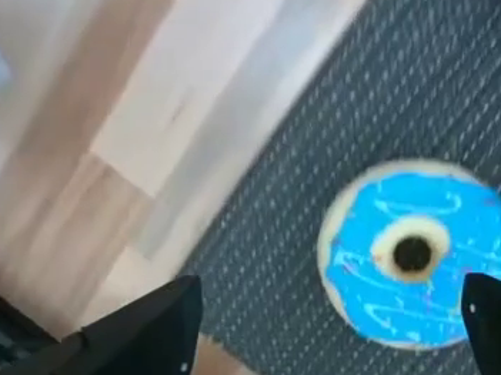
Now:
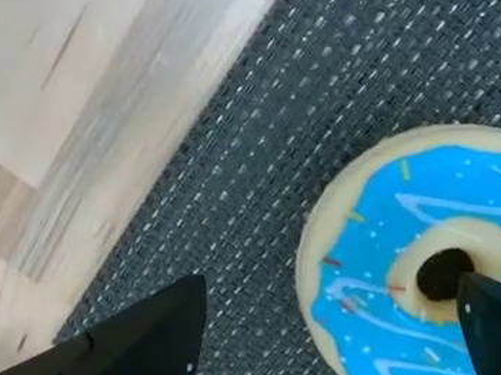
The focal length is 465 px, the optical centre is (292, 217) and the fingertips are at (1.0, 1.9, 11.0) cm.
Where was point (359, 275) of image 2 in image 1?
[353, 250]
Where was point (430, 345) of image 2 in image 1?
[398, 295]
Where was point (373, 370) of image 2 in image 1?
[363, 311]
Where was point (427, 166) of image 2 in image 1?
[394, 184]
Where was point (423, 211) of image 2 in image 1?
[391, 211]
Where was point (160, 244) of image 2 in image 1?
[231, 236]
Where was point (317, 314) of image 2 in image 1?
[328, 275]
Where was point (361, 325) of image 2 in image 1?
[355, 281]
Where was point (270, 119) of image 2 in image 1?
[303, 156]
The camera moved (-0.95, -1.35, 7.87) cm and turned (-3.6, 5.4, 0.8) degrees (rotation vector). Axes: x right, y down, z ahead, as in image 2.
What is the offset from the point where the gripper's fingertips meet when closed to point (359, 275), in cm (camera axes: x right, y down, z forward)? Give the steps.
In image 1: (353, 250)
Lens distortion: small
Corrected for the turn = (353, 250) rotated by (3.6, -5.4, -0.8) degrees = (309, 220)
Shift in y = 220 - 275 = -55 px
Pixels from centre = 220 - 217 = 3 px
Depth = (focal length * move down - pixels from centre * move ahead) / shift = (465 * (-1.35) - 3 * 7.87) / (-55) = (-627.75 - 23.61) / (-55) = -651.36 / (-55) = 11.8 cm
Right of the camera = (x - centre x) * depth / focal length = (359 - 292) * 11.8 / 465 = 1.7 cm
Down from the camera = (y - centre y) * depth / focal length = (275 - 217) * 11.8 / 465 = 1.5 cm
From the fingertips = (right, down, depth) - fingertips = (1.7, 1.5, 11.8) - (1.0, 1.9, 11.0) = (0.7, -0.4, 0.8) cm
Between the fingers? maybe
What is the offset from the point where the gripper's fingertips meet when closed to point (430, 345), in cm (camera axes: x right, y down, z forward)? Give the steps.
In image 1: (398, 295)
Lens distortion: small
Corrected for the turn = (398, 295) rotated by (3.6, -5.4, -0.8) degrees = (353, 263)
Shift in y = 263 - 345 = -82 px
Pixels from centre = 263 - 217 = 46 px
Depth = (focal length * move down - pixels from centre * move ahead) / shift = (465 * (-1.35) - 46 * 7.87) / (-82) = (-627.75 - 362.02) / (-82) = -989.77 / (-82) = 12.1 cm
Right of the camera = (x - centre x) * depth / focal length = (430 - 292) * 12.1 / 465 = 3.6 cm
Down from the camera = (y - centre y) * depth / focal length = (345 - 217) * 12.1 / 465 = 3.3 cm
From the fingertips = (right, down, depth) - fingertips = (3.6, 3.3, 12.1) - (1.0, 1.9, 11.0) = (2.6, 1.4, 1.1) cm
Between the fingers? maybe
